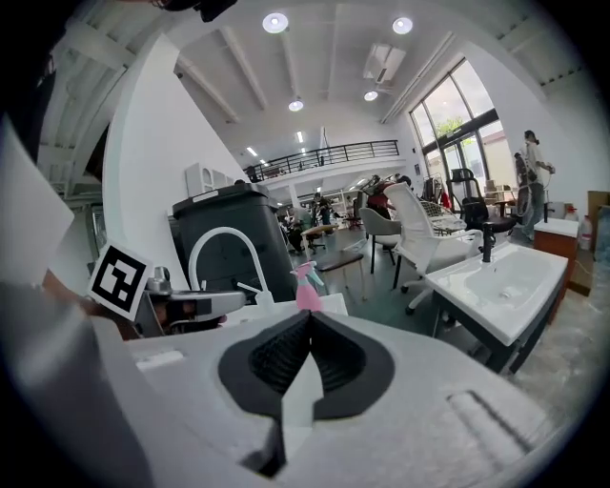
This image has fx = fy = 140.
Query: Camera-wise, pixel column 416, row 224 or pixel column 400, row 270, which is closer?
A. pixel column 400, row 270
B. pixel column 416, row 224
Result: B
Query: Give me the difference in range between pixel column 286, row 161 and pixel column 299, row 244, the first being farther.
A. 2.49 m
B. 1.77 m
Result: A
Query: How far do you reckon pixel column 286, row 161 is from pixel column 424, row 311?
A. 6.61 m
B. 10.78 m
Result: A
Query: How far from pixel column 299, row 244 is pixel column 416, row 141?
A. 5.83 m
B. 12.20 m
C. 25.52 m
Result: A
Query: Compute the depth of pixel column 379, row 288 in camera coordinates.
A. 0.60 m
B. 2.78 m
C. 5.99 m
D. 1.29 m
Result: D
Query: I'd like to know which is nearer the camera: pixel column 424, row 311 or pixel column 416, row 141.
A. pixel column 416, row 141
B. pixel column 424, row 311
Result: B
